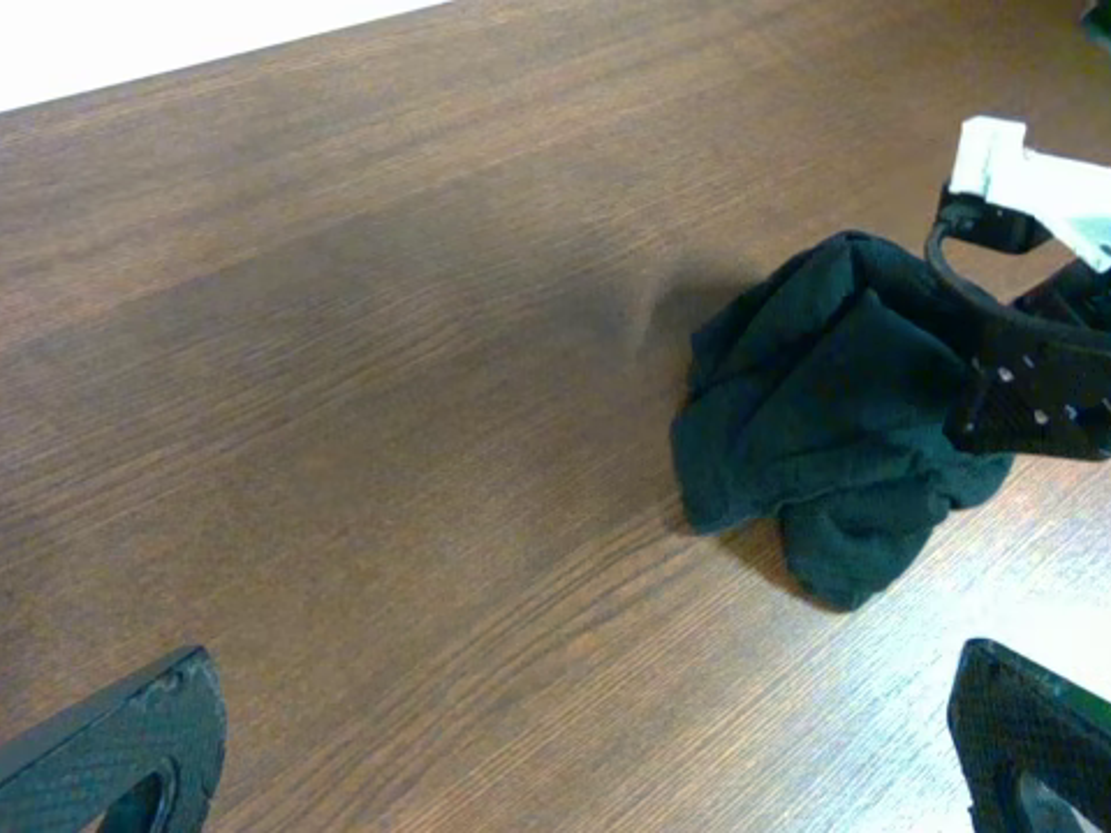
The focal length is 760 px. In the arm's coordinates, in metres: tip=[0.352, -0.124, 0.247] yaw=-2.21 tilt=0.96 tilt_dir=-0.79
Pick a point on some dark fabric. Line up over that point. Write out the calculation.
Dark fabric: at (813, 447)
Going straight down, the gripper lands at: (463, 776)
Offset right in the picture ≈ 0.159 m
Offset up in the picture ≈ 0.150 m
Picture right, in the arm's axes = (cos(yaw), sin(yaw)) = (cos(-2.21), sin(-2.21)) = (-0.597, -0.803)
Picture up, in the arm's axes = (-sin(yaw), cos(yaw)) = (0.803, -0.597)
Move = offset right × picture right + offset up × picture up = 0.159 × (-0.597, -0.803) + 0.150 × (0.803, -0.597) = (0.026, -0.217) m
Target = tip + move = (0.352, -0.124) + (0.026, -0.217) = (0.378, -0.341) m
Length of the move = √(0.026² + (-0.217)²) = 0.219 m
Lined up to begin with (within 0.02 m)? 0.219 ≥ 0.02, so no
